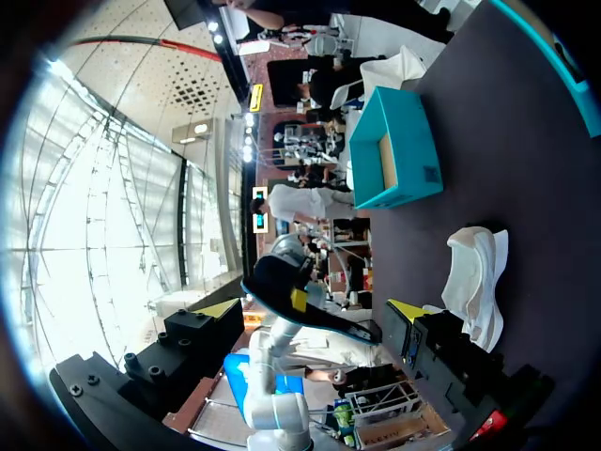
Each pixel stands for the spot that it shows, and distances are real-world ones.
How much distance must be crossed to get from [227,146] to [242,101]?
5.221 feet

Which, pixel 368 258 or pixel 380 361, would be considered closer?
pixel 380 361

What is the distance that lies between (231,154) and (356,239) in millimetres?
5496

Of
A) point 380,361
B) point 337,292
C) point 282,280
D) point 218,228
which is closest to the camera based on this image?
point 282,280

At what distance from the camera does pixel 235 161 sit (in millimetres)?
6303

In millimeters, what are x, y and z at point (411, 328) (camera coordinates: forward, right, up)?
(75, 45, -45)

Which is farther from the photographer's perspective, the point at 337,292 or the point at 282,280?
the point at 337,292

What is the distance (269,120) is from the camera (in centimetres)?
558.4

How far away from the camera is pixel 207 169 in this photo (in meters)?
5.562

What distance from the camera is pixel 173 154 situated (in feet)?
15.267

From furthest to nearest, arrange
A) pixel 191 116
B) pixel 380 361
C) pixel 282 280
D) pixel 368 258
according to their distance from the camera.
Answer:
pixel 191 116 > pixel 368 258 > pixel 380 361 > pixel 282 280

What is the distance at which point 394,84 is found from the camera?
41.11 inches

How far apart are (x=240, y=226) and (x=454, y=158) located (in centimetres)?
737.9

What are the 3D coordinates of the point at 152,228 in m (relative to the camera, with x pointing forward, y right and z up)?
(3.960, -4.299, 0.064)

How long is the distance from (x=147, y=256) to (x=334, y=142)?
5.531 metres

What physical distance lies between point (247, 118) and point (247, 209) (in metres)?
3.289

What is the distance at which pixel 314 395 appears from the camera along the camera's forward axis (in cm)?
212.7

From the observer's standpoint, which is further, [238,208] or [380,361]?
[238,208]

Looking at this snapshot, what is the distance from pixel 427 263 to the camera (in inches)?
19.74

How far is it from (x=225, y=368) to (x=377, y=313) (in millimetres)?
1314

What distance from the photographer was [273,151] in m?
6.307

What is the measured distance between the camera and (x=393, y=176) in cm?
67.6

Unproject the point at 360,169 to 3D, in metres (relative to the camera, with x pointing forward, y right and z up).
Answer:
(0.762, 0.185, 0.250)
